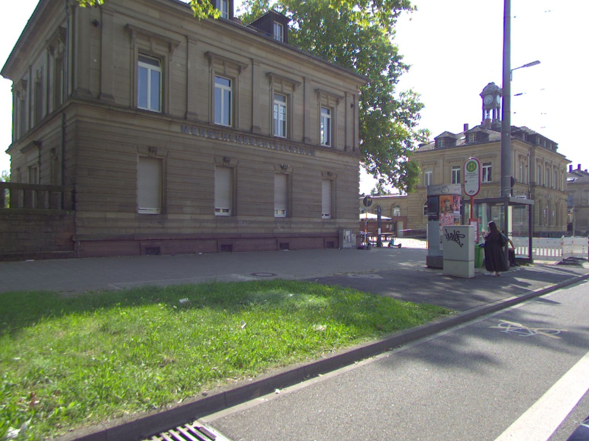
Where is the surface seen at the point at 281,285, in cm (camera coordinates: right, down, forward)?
(-28, 131, 862)

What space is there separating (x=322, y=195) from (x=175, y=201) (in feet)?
30.2

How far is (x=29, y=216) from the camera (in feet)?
40.6

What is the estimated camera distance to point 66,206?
13.2m

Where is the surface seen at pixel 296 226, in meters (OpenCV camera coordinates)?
(0.11, 0.28, 20.79)

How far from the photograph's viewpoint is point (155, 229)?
1538 cm

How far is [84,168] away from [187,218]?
434cm

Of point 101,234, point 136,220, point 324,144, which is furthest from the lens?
point 324,144

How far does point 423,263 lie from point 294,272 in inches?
241

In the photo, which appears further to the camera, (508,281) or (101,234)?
(101,234)

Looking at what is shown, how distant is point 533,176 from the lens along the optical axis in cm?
4776

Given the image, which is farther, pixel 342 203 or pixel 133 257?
pixel 342 203

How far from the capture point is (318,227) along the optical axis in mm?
21903

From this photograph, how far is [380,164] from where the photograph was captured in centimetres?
3392

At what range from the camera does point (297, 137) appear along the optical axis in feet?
69.0

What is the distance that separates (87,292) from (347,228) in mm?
17223

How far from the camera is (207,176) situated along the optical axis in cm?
1705

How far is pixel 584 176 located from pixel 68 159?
92547mm

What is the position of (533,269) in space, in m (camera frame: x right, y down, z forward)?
(7.93, 1.58, 14.25)

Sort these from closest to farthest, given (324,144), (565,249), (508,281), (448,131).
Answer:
(508,281)
(565,249)
(324,144)
(448,131)

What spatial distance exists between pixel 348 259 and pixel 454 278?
4.99 metres

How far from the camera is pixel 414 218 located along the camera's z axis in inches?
2047
